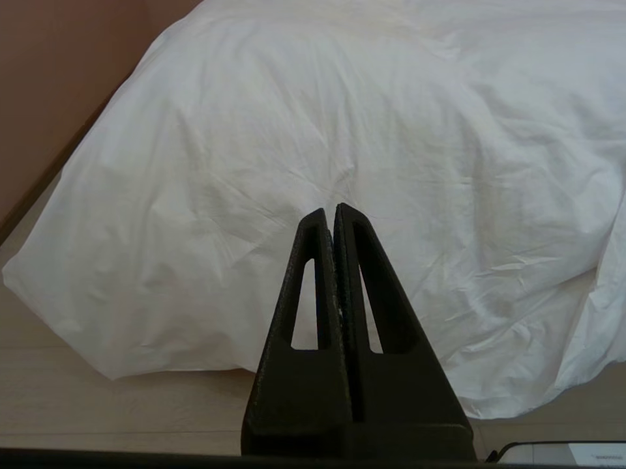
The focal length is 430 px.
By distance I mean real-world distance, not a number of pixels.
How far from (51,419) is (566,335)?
878 mm

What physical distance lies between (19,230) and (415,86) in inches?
49.33

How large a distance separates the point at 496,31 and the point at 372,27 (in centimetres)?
15.9

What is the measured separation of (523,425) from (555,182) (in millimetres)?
522

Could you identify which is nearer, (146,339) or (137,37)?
(146,339)

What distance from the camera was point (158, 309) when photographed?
1.878 ft

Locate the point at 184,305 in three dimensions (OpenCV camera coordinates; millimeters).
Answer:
(-172, 95, 559)

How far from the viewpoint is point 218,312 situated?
0.557 m

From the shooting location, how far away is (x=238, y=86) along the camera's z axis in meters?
0.503

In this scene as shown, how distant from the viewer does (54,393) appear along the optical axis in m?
0.821

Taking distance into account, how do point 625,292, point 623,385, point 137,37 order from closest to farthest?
point 625,292
point 623,385
point 137,37

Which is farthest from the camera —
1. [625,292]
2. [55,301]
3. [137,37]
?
[137,37]

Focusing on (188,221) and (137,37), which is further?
(137,37)

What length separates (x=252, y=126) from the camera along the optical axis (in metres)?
0.491

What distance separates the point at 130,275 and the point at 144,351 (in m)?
0.159

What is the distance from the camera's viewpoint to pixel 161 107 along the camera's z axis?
498 mm

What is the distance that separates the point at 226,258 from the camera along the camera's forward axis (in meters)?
0.521

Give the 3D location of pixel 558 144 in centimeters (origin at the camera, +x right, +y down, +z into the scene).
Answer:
(26.5, -9.7, 47.1)

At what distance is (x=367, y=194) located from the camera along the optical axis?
1.609 feet

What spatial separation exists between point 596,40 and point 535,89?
0.123 metres

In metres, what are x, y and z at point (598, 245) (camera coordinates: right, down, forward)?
(0.310, 0.012, 0.475)

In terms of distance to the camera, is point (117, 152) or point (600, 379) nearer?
point (117, 152)

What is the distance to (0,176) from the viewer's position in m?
1.237
